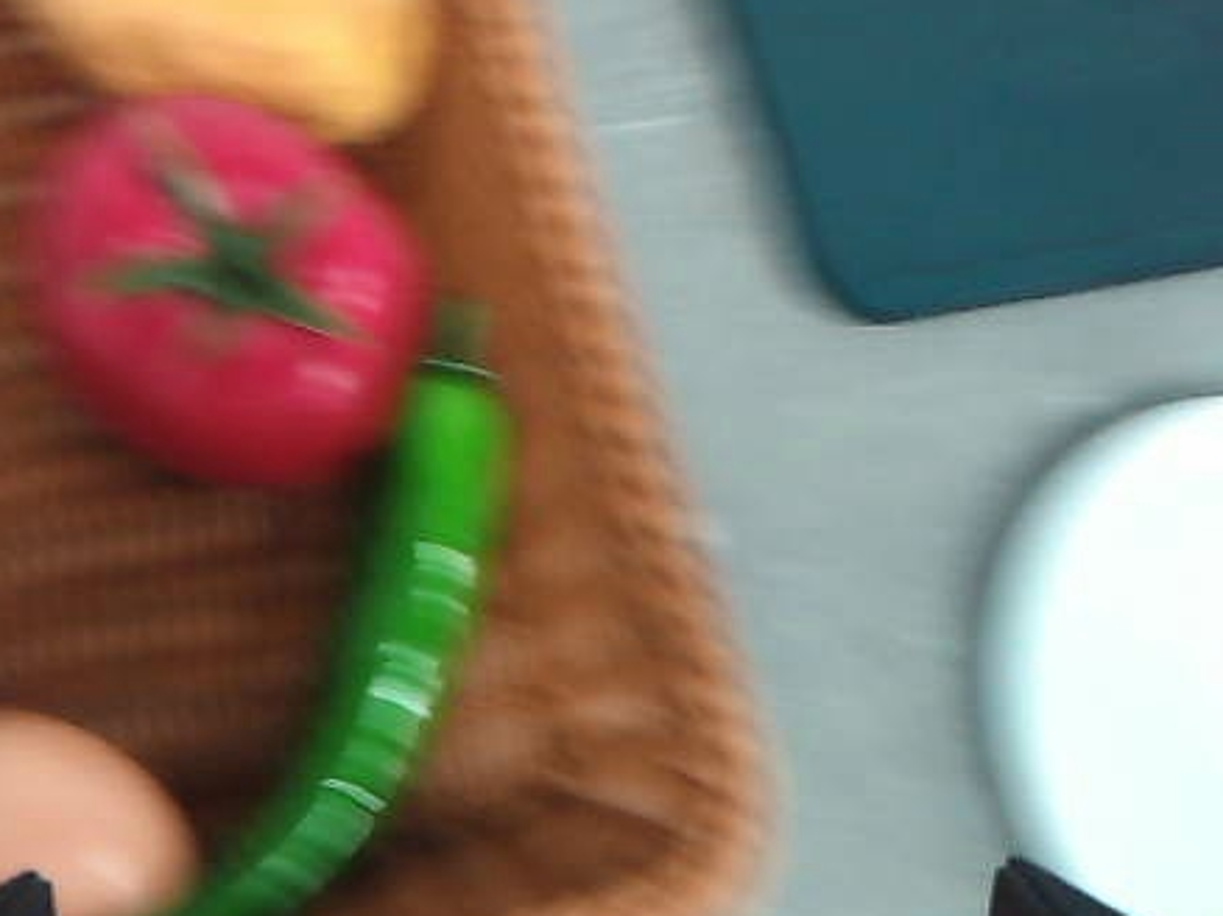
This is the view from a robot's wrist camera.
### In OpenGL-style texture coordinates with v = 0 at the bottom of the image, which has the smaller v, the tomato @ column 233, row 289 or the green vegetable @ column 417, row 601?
The green vegetable

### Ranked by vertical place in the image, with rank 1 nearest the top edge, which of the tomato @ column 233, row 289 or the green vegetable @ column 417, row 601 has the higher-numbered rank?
The green vegetable

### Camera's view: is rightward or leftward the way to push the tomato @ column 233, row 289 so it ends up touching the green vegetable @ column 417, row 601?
Rightward

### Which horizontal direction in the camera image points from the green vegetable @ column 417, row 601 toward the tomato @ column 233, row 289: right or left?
Left

